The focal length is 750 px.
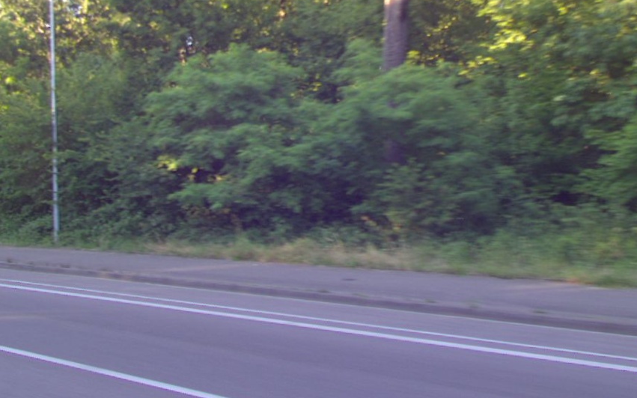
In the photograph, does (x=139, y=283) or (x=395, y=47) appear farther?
(x=395, y=47)

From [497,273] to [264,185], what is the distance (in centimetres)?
773

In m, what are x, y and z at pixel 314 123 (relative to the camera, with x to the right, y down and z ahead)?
(-0.12, -1.97, 19.99)

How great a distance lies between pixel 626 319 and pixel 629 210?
32.0 feet

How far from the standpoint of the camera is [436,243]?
17473 mm

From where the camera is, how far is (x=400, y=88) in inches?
741

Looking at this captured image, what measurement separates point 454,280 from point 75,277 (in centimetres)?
892

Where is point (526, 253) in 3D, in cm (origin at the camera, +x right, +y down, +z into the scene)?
(426, 110, 1566)

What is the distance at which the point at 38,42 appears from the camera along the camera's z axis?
2902 cm

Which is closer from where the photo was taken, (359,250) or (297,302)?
(297,302)

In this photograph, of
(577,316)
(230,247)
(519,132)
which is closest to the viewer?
(577,316)

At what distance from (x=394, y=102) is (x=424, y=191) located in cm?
233

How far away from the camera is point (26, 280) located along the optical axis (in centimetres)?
1637

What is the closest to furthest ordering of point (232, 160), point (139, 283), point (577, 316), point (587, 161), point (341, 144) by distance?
point (577, 316) < point (139, 283) < point (341, 144) < point (232, 160) < point (587, 161)

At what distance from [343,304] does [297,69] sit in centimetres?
1425

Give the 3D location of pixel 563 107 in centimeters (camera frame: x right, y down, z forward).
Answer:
(668, -246, 2088)

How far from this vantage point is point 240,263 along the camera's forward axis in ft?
61.4

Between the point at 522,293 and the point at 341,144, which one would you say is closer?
the point at 522,293

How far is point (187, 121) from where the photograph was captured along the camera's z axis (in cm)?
2571

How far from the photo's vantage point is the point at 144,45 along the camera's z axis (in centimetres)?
3304

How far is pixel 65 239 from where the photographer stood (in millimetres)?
24414

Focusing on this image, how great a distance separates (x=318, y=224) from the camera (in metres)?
21.5

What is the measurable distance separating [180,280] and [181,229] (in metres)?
6.97
